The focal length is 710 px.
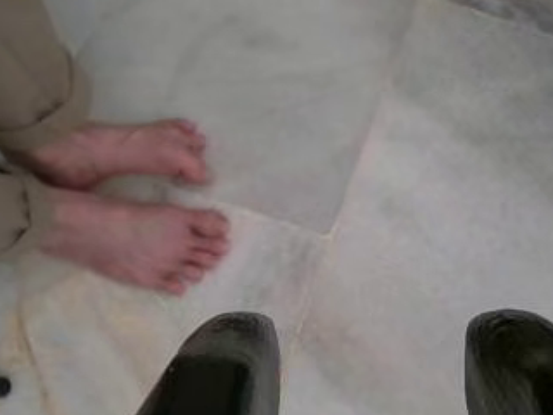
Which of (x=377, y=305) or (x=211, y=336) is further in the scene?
(x=377, y=305)

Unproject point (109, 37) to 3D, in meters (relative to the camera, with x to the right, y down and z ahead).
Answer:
(-0.191, -0.194, 0.856)

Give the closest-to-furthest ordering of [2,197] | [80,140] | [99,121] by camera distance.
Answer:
[2,197] → [80,140] → [99,121]

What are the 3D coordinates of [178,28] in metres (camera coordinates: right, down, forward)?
(-0.109, -0.200, 0.837)

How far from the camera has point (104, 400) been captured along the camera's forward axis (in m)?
0.730

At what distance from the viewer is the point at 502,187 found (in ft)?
2.297

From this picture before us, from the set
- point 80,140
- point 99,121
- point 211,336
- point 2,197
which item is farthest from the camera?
point 99,121

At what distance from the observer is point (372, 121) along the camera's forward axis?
751mm

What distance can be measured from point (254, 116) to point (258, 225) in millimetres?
122

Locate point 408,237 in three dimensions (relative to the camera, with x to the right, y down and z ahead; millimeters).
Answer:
(134, 32, 706)

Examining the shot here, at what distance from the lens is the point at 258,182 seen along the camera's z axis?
75.9 cm

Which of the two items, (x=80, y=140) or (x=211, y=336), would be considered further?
(x=80, y=140)

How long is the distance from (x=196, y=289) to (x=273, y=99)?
222 mm

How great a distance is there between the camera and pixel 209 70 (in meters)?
0.812

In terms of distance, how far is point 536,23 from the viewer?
74.3 cm

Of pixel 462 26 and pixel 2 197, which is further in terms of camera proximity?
pixel 462 26

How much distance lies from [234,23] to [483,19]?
0.895 ft

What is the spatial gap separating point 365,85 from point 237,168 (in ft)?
0.533

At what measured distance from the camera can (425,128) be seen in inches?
28.95

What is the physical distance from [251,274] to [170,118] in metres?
0.203

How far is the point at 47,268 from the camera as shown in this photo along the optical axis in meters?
0.786

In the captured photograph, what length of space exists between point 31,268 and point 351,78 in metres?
0.405

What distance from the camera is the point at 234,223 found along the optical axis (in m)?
0.752
